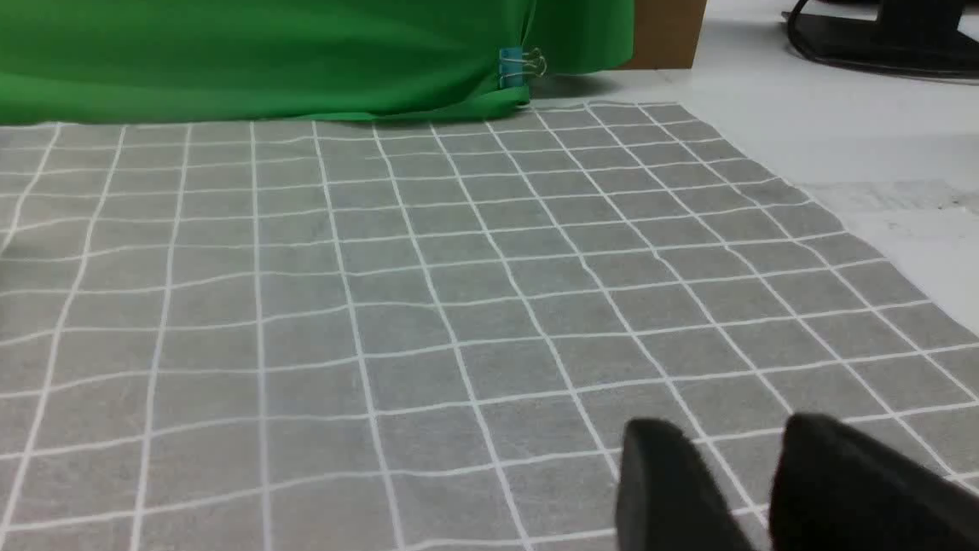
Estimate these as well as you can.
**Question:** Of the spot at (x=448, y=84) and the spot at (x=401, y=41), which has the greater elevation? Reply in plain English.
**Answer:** It's the spot at (x=401, y=41).

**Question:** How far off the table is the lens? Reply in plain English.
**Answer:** It's 22.2 cm up.

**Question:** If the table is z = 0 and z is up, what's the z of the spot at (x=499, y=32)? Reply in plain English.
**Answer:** It's 5.8 cm up.

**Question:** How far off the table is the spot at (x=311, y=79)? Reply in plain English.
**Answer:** It's 2.3 cm up.

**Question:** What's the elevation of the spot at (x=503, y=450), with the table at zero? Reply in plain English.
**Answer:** It's 0.0 cm up.

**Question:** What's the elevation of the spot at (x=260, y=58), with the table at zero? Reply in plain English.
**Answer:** Its height is 4.0 cm.

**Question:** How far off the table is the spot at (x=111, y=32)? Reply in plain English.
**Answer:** It's 5.8 cm up.

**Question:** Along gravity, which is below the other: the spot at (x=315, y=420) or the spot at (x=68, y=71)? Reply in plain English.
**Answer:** It's the spot at (x=315, y=420).

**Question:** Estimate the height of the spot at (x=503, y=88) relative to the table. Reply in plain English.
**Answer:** Its height is 1.5 cm.

